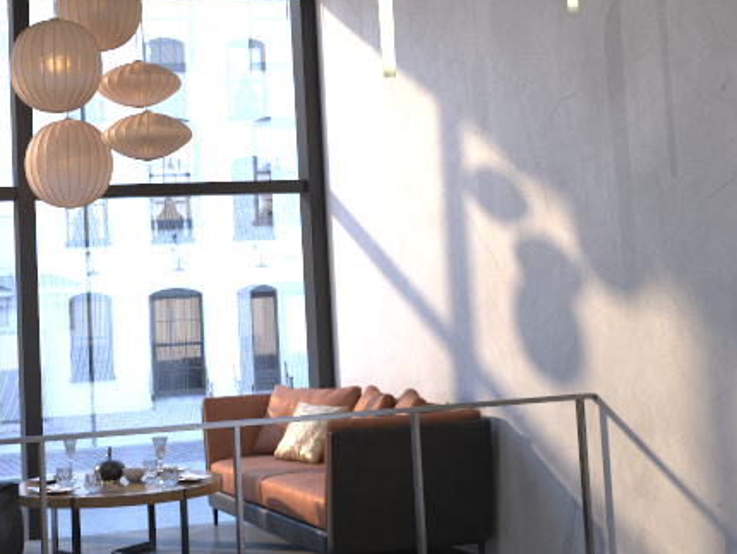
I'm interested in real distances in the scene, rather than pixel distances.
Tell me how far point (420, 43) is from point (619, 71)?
1.99 m

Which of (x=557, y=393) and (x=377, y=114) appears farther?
(x=377, y=114)

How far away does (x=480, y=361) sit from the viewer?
7602mm

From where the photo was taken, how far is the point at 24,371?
8.79m

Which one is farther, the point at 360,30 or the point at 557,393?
the point at 360,30

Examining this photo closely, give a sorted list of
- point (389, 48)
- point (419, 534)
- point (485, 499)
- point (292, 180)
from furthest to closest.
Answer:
point (292, 180) → point (485, 499) → point (419, 534) → point (389, 48)

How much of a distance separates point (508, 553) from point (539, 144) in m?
1.97

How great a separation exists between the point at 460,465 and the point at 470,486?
4.5 inches

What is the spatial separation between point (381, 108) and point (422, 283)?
3.56ft

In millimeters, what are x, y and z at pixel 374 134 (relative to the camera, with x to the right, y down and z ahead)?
(34, -818, 8720)

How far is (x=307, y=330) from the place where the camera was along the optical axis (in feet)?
31.6

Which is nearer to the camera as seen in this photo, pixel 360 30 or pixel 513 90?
pixel 513 90

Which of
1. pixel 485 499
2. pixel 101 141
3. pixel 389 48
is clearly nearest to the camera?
pixel 389 48

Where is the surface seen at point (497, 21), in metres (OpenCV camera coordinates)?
(0.62, -1.22, 7.23)

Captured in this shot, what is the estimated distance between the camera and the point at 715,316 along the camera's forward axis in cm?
576

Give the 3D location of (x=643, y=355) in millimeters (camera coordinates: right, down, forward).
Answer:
(1097, 308, 6233)

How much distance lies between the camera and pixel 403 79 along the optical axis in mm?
8295

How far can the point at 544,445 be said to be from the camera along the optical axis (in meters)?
7.05

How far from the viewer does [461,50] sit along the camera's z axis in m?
7.60

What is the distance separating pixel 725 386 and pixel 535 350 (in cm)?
145

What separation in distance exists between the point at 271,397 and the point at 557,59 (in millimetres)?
3266

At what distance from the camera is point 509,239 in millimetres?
7244

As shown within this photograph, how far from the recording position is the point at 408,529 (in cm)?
730
